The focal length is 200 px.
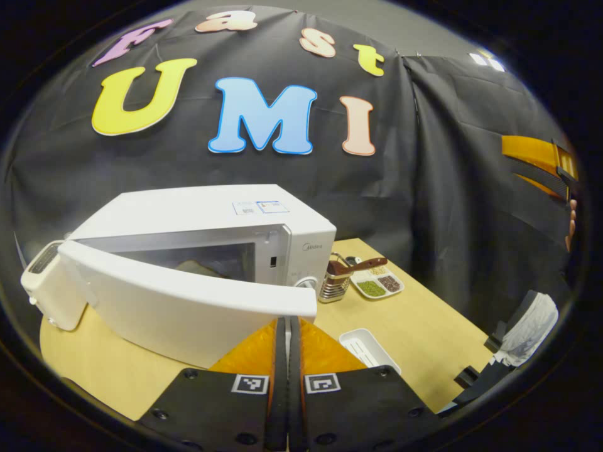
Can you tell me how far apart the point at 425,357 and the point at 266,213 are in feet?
1.731

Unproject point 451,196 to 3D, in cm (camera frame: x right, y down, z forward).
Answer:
(75.2, -16.7, 78.4)

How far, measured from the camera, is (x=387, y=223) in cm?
94.0

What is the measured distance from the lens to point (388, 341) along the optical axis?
37.9 cm

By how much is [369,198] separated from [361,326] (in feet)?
2.077

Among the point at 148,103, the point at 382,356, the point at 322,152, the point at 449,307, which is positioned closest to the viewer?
the point at 382,356

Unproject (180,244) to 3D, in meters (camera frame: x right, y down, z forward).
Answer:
(-0.169, 0.029, 0.244)

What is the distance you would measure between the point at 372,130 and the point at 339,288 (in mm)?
779

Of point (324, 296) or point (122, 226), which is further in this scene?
point (324, 296)

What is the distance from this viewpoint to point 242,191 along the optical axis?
465 millimetres

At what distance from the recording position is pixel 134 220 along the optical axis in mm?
243

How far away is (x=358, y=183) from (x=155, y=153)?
793mm

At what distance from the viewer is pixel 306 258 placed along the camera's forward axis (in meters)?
0.321

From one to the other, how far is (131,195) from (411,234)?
119.9 centimetres

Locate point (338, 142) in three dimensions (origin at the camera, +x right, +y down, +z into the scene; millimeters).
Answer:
(155, -383, 738)

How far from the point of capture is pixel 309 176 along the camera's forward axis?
0.744m

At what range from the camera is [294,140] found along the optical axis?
0.659 m

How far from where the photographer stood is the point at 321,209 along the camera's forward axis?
2.653 ft

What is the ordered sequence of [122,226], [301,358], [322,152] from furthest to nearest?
[322,152], [122,226], [301,358]

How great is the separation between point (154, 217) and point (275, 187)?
329 millimetres

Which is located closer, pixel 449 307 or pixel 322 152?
pixel 449 307

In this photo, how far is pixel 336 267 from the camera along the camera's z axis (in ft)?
1.581

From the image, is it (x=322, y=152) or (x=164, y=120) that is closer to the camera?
(x=164, y=120)
